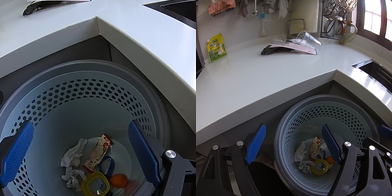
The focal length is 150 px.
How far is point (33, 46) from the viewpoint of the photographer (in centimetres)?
21.9

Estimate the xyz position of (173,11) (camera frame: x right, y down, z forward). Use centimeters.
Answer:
(15.7, -16.7, 23.6)

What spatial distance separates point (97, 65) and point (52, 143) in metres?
0.232

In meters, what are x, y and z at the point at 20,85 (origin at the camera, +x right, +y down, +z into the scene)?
(-0.151, -0.022, 0.266)

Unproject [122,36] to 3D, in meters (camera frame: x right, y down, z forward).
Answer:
(0.033, -0.077, 0.178)

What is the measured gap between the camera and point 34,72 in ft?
0.850

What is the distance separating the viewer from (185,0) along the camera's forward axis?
24.0cm

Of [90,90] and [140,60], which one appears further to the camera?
[90,90]

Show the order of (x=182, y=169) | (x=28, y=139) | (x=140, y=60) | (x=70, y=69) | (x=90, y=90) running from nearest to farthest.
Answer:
(x=182, y=169) → (x=28, y=139) → (x=140, y=60) → (x=70, y=69) → (x=90, y=90)

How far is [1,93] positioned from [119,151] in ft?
1.076

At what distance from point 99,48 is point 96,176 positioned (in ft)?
1.017

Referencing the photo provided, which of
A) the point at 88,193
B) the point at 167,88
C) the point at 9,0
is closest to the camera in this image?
the point at 167,88

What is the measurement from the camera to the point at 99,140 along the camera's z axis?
0.414m

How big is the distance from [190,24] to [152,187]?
21.1 centimetres

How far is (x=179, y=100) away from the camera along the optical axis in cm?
12.5

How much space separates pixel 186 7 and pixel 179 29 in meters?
0.162

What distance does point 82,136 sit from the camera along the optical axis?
417 mm

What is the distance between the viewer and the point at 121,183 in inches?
13.18

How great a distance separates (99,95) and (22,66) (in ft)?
0.522

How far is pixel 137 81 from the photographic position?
0.679ft

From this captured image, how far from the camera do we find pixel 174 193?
4.9 cm

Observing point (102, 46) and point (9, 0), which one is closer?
point (102, 46)

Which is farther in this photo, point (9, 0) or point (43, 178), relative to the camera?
point (9, 0)
